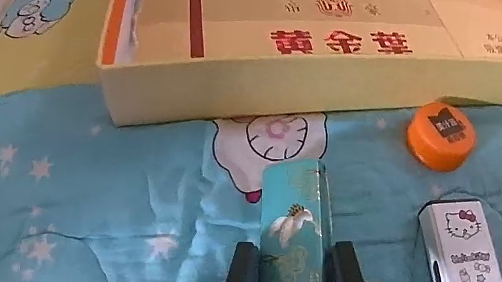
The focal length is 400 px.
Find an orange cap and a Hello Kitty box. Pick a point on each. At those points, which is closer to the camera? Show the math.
Orange cap: pixel (442, 136), depth ≈ 16.2 cm
Hello Kitty box: pixel (471, 276), depth ≈ 12.7 cm
Comparison: 12.7 < 16.2
Answer: Hello Kitty box
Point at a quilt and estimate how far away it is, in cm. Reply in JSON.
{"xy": [73, 204], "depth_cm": 13.1}
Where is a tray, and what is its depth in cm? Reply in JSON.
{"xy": [347, 103], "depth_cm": 17.1}
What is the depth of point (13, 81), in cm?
16.0
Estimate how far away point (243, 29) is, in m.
0.199
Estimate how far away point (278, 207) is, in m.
0.132
